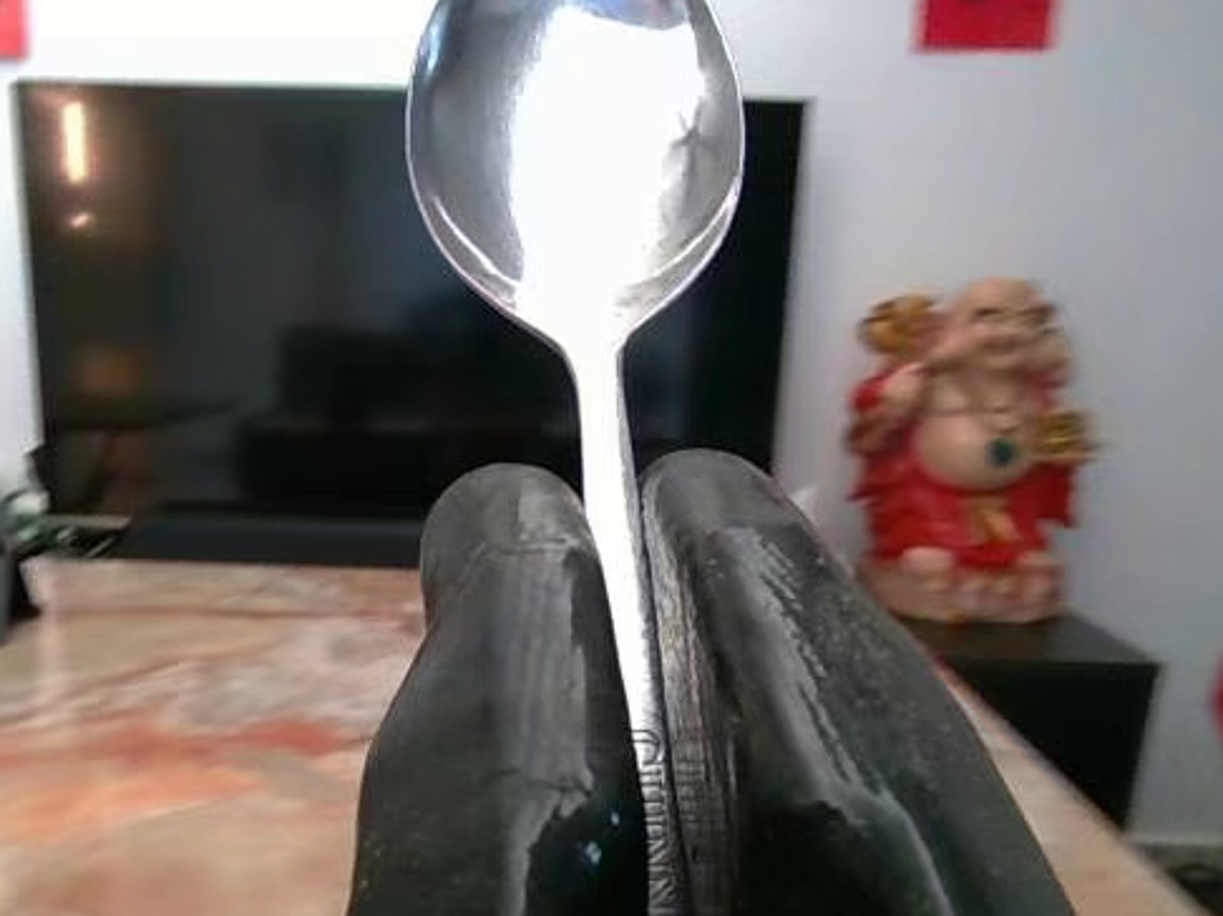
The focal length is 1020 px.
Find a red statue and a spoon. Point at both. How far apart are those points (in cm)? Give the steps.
Red statue: pixel (967, 439), depth ≈ 132.1 cm
Spoon: pixel (577, 132), depth ≈ 11.8 cm
Gap in the image plane ≈ 60.3 cm
Depth gap = 132.1 − 11.8 = 120.3 cm
Distance = √(gap in the image plane² + depth gap²) = √(60.3² + 120.3²) = 134.6 cm
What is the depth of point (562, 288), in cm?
11.7
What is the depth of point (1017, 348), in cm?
133.0
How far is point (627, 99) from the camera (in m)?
0.119
